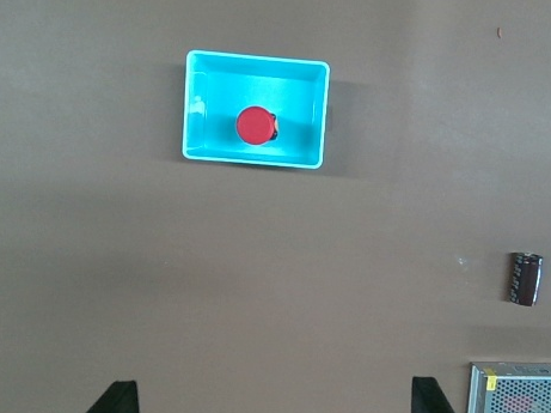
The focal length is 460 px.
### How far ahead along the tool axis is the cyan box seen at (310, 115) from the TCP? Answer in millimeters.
Around 393mm.

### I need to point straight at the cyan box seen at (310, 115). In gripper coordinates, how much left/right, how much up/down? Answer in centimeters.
1.3cm to the right; 14.4cm up.

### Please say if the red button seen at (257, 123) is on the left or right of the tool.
Left.

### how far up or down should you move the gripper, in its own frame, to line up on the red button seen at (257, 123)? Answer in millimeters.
126mm up.

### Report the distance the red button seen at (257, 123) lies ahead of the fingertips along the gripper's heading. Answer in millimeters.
Around 310mm.

